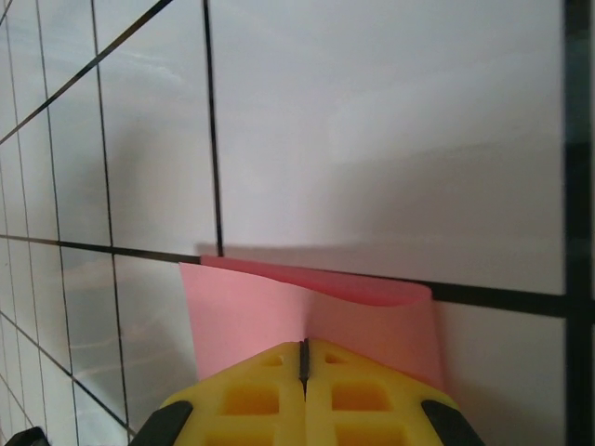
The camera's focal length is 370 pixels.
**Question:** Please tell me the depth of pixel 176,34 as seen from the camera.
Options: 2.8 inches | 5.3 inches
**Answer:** 5.3 inches

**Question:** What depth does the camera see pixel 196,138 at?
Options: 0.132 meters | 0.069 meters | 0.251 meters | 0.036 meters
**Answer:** 0.132 meters

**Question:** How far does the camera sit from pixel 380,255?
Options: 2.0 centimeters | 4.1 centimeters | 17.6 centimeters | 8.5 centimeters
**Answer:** 8.5 centimeters

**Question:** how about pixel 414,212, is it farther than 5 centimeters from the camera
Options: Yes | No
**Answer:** Yes

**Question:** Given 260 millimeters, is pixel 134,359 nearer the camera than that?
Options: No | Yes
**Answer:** Yes

